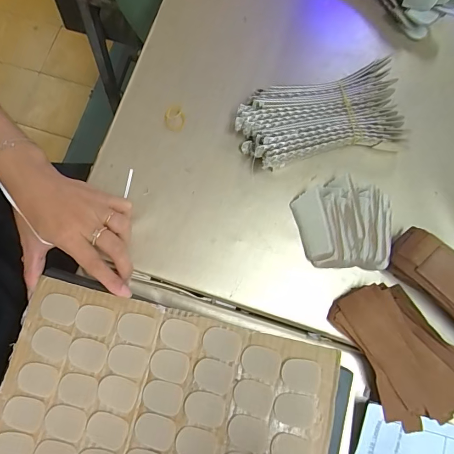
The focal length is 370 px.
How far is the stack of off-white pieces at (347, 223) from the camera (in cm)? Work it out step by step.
Endpoints: (291, 213), (391, 214)
Physical size ≈ 10.3 cm
Size in pixels = √((391 - 291)² + (214 - 213)²) = 100 px
Distance = focal length · physical size / size in pixels = 370 · 10.3 / 100 = 38.1 cm
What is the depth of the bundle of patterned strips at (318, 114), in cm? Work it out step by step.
Endpoints: (233, 130), (395, 90)
Physical size ≈ 18.2 cm
Size in pixels = √((395 - 233)² + (130 - 90)²) = 167 px
Distance = focal length · physical size / size in pixels = 370 · 18.2 / 167 = 40.3 cm
